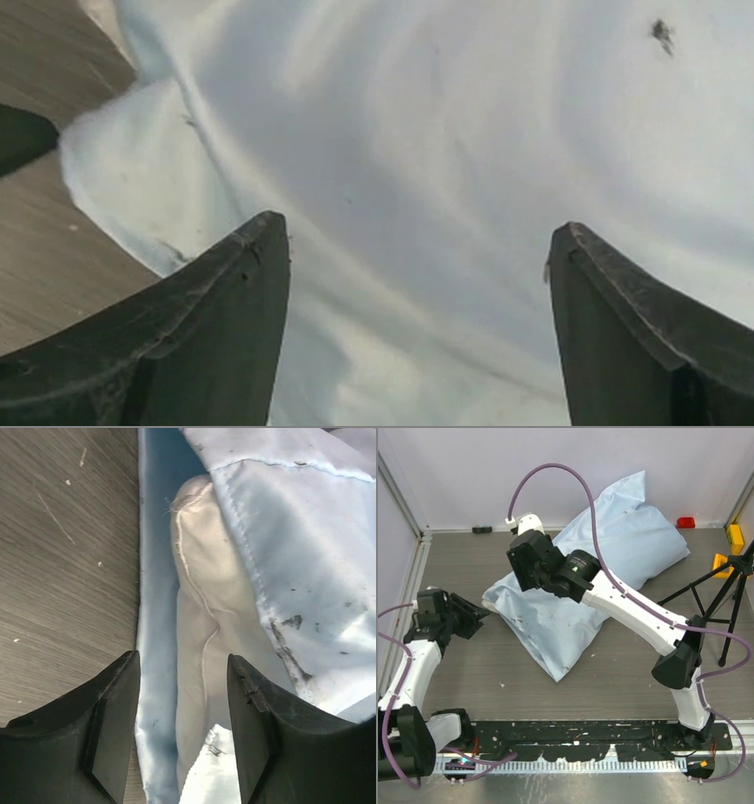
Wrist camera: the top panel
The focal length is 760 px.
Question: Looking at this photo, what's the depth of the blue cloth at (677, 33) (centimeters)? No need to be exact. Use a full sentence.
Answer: The blue cloth at (677, 33) sits 26 cm from the camera.

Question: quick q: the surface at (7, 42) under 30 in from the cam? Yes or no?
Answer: yes

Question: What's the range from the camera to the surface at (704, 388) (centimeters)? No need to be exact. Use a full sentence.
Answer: The range from the camera to the surface at (704, 388) is 7 cm.

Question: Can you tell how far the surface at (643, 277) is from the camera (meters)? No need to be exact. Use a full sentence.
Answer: Relative to the camera, the surface at (643, 277) sits at a depth of 0.11 m.

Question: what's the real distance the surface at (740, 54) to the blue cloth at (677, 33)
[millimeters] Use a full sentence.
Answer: The Euclidean distance from the surface at (740, 54) to the blue cloth at (677, 33) measures 24 mm.

